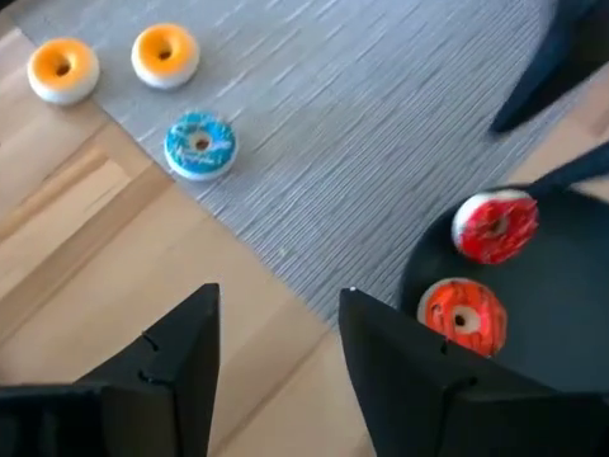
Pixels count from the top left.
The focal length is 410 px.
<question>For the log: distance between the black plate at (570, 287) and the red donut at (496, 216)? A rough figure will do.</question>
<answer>The actual distance between the black plate at (570, 287) and the red donut at (496, 216) is close to 11 cm.</answer>
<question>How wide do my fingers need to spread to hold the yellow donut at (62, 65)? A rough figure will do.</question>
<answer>The width across the yellow donut at (62, 65) works out to 5 cm.</answer>
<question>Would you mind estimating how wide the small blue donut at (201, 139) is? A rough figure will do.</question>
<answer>In reality, the small blue donut at (201, 139) is 5 cm wide.</answer>
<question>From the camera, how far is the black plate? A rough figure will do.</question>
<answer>From where the picture was taken, the black plate is about 29 cm away.</answer>
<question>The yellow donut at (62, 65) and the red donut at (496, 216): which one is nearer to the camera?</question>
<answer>Of the yellow donut at (62, 65) and the red donut at (496, 216), the camera is closer to the red donut.</answer>
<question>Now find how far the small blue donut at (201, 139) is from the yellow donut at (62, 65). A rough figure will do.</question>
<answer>The 3D distance between the yellow donut at (62, 65) and the small blue donut at (201, 139) comes to 12 cm.</answer>
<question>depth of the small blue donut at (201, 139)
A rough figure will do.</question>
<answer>Relative to the camera, the small blue donut at (201, 139) sits at a depth of 28 cm.</answer>
